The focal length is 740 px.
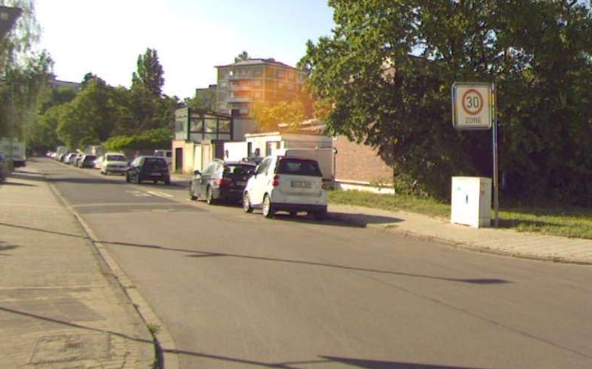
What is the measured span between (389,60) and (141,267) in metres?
15.9

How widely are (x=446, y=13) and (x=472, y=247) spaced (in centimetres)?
1105

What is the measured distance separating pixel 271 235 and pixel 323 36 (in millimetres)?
11571

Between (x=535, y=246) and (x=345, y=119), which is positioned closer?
(x=535, y=246)

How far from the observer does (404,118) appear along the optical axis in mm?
19815

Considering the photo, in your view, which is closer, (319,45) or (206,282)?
(206,282)

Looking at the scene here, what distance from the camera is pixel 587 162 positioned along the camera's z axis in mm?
21913

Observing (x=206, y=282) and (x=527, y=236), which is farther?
(x=527, y=236)

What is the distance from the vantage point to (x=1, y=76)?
50030 millimetres

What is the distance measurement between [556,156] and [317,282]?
1497 cm

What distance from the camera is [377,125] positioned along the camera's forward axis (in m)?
20.2

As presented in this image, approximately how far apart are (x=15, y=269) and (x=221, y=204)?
1374cm

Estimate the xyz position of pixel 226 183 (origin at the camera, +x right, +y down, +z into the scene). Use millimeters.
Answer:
(-2054, -46, 23397)

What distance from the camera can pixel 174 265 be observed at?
414 inches

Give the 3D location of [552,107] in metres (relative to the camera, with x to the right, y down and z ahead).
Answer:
(7.62, -2.19, 21.16)

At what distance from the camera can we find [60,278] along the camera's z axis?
920 cm

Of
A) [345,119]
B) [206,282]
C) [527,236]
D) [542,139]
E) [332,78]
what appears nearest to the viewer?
[206,282]

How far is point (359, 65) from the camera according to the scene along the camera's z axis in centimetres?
2046

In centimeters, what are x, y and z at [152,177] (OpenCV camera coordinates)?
(-732, -39, 4041)

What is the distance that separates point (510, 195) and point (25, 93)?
36.6 m

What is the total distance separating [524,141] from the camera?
18.7 meters

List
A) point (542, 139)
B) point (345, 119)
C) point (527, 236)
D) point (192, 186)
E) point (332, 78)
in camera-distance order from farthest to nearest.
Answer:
point (192, 186)
point (345, 119)
point (332, 78)
point (542, 139)
point (527, 236)

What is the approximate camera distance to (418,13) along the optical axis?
2274cm
